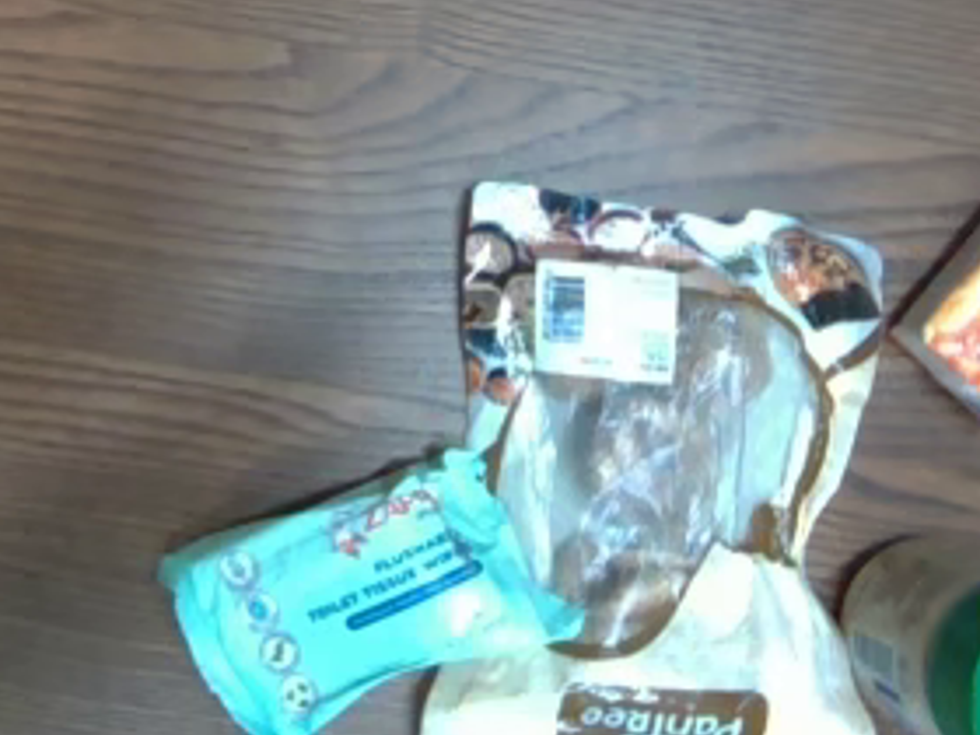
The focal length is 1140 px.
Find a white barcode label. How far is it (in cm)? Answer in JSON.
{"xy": [607, 306], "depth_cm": 40.0}
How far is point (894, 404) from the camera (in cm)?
42.7
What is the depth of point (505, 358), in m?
0.411
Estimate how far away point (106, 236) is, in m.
0.411
